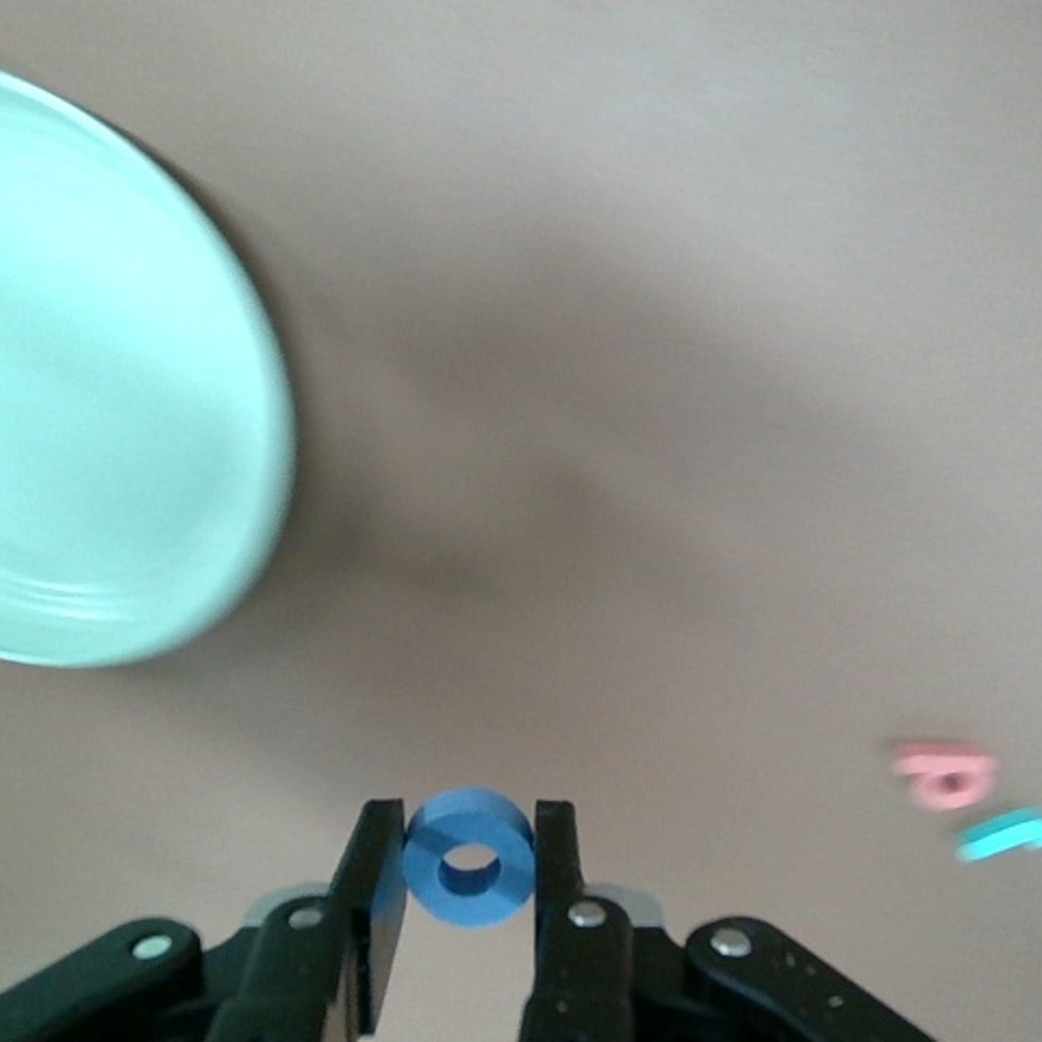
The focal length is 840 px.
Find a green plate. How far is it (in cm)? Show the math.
Pixel: (57, 428)
Edge pixels: (56, 96), (56, 663)
Span in pixels = 663 − 96 = 567 px
Actual span ≈ 18.9 cm
Distance from the camera = focal length × actual span ÷ span in pixels = 840 × 18.9 ÷ 567 = 28.0 cm
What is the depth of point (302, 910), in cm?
11.8
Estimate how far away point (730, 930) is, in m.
0.109
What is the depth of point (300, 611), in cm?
32.0
